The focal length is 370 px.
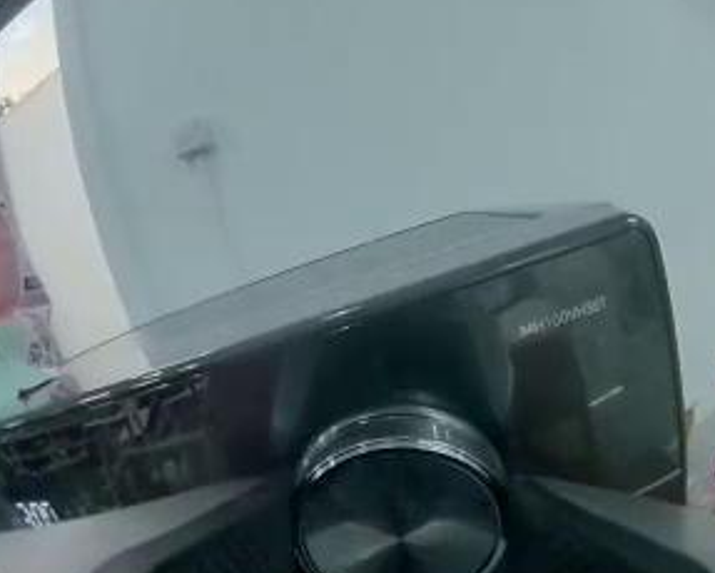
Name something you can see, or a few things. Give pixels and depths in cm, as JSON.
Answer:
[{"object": "dial", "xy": [399, 514], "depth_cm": 8.8}]

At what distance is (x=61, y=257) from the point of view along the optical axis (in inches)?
52.28

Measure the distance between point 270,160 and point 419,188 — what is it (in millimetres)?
364

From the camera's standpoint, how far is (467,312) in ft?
0.323

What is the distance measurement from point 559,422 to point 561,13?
3.340 feet

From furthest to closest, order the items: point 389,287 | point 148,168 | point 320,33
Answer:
1. point 148,168
2. point 320,33
3. point 389,287

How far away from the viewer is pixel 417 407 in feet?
0.331

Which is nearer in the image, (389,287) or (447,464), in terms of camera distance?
(447,464)

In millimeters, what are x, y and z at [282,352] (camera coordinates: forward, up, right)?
(108, -19, -22)

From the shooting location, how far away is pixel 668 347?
96 mm

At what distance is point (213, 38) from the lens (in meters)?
0.844

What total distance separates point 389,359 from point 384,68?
0.872 m

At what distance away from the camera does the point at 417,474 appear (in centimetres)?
8.8

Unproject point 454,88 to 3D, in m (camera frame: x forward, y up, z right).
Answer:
(0.789, 0.457, 0.216)

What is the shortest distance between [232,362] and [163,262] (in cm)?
100.4

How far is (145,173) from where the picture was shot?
0.937 meters

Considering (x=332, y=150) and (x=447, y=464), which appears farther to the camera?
(x=332, y=150)

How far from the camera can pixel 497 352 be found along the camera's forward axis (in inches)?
3.91
